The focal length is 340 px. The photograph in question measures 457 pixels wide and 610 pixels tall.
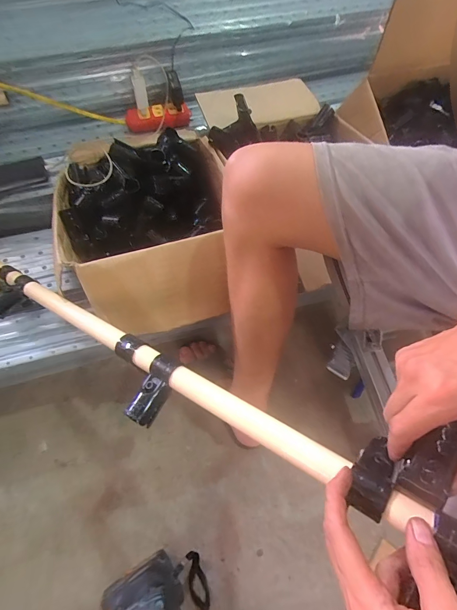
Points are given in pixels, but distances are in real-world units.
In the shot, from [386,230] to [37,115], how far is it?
0.879m

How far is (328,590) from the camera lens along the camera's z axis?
22.79 inches

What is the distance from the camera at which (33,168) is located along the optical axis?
2.280ft

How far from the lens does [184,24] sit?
2.545 ft

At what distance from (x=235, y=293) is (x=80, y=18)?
2.577ft

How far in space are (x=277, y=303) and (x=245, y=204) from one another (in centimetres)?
14.0

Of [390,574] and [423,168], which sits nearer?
[390,574]

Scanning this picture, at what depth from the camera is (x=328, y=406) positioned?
715mm

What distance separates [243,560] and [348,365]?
39.3 cm

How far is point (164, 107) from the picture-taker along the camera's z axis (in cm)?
85.5

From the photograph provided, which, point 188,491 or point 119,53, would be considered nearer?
point 188,491

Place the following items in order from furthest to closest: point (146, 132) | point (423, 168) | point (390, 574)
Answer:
point (146, 132), point (423, 168), point (390, 574)

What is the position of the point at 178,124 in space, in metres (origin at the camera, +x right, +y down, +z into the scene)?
(-0.130, -0.466, 0.886)

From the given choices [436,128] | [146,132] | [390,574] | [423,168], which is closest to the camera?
[390,574]

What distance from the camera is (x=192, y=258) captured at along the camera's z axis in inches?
20.23

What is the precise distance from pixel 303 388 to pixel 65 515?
0.499 meters

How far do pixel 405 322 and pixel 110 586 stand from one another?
0.614 meters

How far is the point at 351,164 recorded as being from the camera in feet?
1.182

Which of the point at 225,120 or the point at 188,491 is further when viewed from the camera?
the point at 225,120

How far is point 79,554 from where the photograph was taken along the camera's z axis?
58.1 centimetres

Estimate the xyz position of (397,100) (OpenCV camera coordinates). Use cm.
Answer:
(36.6, -44.3, 74.2)

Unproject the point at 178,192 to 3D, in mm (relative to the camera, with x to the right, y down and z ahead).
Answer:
(-95, -215, 652)

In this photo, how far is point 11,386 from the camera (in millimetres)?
683
